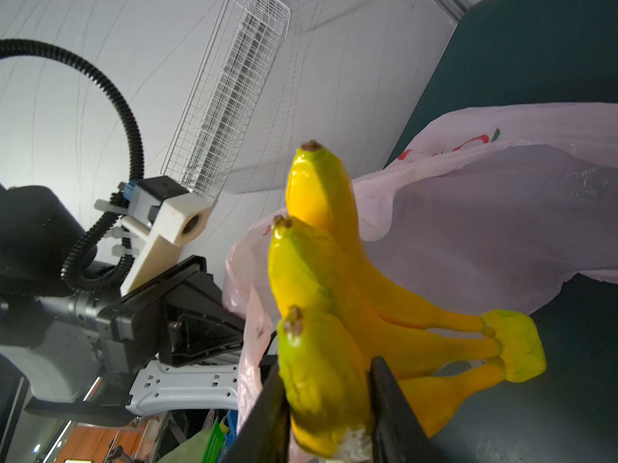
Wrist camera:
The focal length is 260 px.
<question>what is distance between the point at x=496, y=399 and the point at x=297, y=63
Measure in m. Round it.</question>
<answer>0.64</answer>
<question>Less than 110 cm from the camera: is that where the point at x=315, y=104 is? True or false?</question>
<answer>true</answer>
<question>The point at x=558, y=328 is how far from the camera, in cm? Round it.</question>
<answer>22</answer>
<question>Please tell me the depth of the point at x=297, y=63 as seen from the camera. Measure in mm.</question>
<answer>574</answer>
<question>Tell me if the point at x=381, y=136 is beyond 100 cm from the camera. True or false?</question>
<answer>false</answer>
